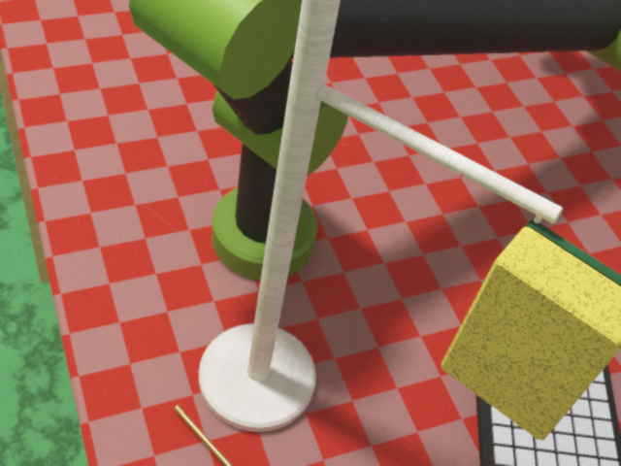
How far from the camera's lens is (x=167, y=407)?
723mm

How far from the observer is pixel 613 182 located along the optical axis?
0.976m

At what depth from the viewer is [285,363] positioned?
2.460 feet

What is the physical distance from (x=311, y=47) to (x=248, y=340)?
374mm

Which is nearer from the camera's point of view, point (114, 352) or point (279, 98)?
point (279, 98)

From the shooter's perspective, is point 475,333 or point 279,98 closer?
point 475,333

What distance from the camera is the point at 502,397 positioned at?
18.67 inches

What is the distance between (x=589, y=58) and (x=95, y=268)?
0.717 m

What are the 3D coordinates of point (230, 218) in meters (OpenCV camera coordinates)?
(-0.079, -0.014, 0.819)

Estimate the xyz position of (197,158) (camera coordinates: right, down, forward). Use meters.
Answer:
(-0.124, -0.081, 0.911)

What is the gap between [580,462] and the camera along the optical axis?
724 millimetres

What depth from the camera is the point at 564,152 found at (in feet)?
3.267

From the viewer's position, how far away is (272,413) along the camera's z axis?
2.355ft

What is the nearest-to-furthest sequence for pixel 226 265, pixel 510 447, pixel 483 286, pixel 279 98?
1. pixel 483 286
2. pixel 279 98
3. pixel 510 447
4. pixel 226 265

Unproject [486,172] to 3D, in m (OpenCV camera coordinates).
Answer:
(0.092, -0.032, 0.433)

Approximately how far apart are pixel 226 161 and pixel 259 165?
195 mm

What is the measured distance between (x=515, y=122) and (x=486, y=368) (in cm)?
60.9

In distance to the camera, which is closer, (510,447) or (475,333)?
(475,333)

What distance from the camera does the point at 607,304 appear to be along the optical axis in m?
0.405

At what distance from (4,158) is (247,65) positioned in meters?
1.541

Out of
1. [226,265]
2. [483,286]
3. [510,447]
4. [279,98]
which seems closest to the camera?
[483,286]

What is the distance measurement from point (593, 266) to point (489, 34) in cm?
33.8

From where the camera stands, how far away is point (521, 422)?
47.6cm
